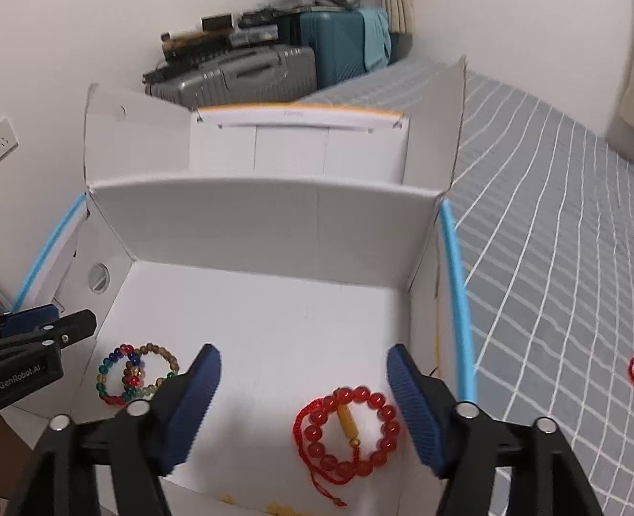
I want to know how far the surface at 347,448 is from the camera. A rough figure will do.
~19 centimeters.

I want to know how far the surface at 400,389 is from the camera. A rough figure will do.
~10 centimeters.

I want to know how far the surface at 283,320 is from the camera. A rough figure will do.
~27 centimeters.

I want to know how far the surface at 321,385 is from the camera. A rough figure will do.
~23 centimeters.

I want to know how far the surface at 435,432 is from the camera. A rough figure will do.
~6 centimeters.

